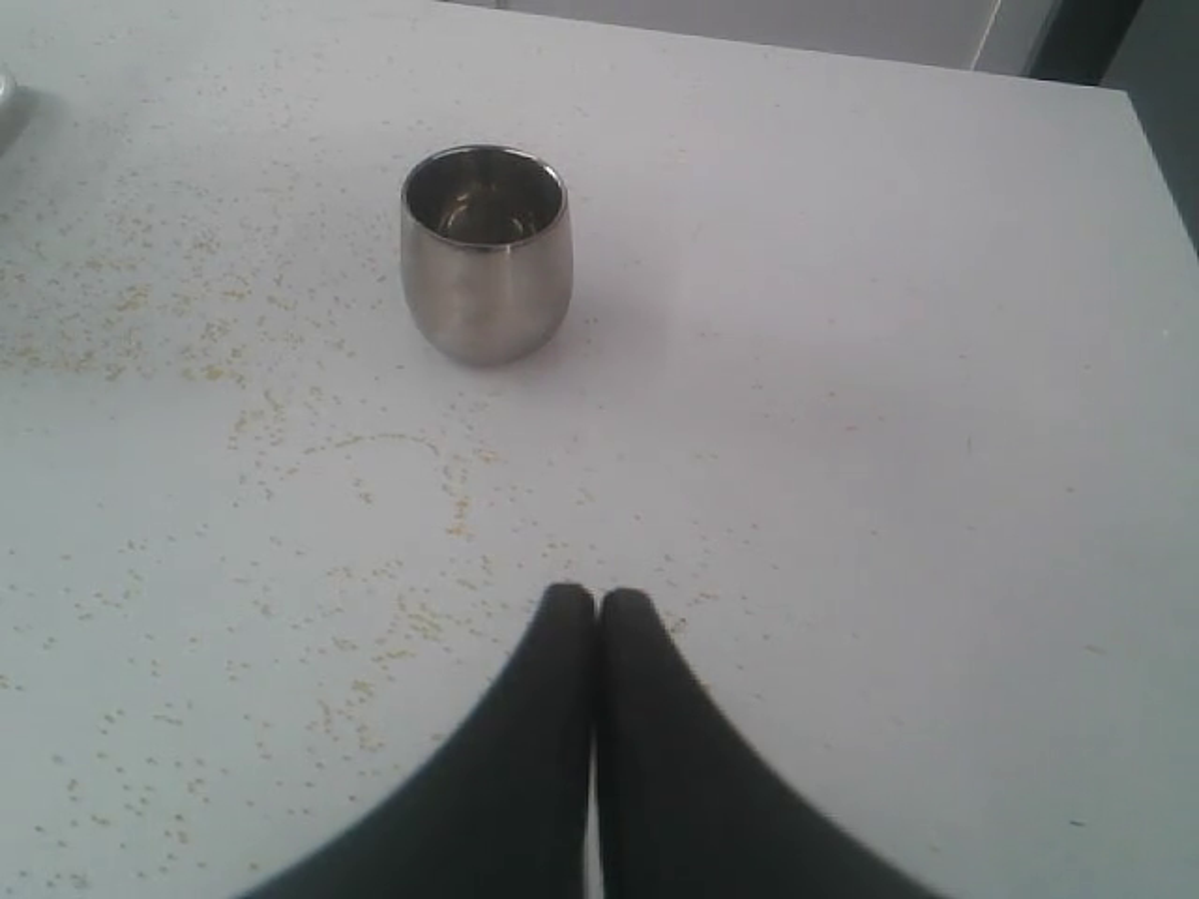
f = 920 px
Please tell me the depth of the cup @ (484, 253) as seen from the camera. Measure in cm.
approximately 35.6 centimetres

Jaw opening for the cup @ (484, 253) (cm)?
approximately 7.0 centimetres

